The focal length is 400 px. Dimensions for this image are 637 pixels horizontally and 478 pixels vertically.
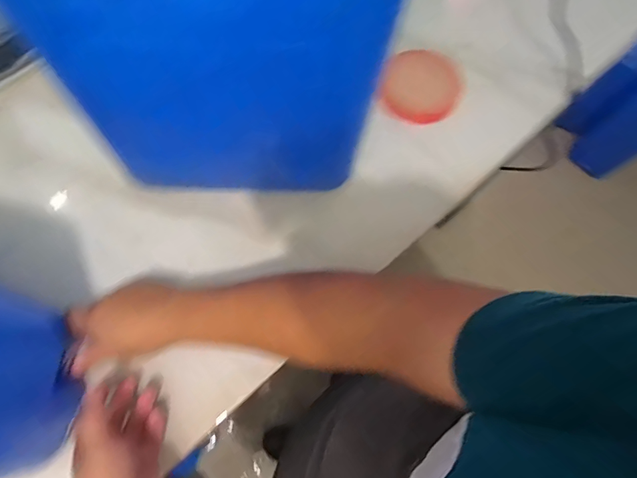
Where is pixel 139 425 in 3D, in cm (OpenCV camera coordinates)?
(-19.4, 20.0, 42.4)

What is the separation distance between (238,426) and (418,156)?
3.400ft

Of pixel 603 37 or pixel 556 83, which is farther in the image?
pixel 603 37

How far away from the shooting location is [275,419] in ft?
4.18

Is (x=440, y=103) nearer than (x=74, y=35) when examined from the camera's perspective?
No

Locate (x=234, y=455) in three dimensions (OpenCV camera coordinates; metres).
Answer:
(-0.269, 0.682, 1.275)

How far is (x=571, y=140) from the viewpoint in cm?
191.2

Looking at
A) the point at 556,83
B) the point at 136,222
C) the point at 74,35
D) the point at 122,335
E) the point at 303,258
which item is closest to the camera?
the point at 74,35

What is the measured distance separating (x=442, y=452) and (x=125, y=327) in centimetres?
30.0

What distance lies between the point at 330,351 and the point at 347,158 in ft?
0.82

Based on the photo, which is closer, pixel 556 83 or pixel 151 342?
pixel 151 342

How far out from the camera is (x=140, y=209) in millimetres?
571

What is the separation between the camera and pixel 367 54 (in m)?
0.34

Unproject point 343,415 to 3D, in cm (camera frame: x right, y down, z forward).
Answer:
(2.3, 18.1, 42.6)

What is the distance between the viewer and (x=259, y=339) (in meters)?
0.39

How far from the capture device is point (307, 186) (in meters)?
0.55

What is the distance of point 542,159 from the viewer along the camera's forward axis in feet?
2.95

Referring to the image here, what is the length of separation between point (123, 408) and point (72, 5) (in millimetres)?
405

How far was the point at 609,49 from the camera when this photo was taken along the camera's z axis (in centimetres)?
108.8

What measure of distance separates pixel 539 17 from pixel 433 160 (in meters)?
0.27

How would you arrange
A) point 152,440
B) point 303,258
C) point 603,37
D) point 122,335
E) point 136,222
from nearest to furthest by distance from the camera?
point 122,335
point 152,440
point 136,222
point 303,258
point 603,37

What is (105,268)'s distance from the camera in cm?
54.4

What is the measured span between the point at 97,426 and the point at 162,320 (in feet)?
0.36
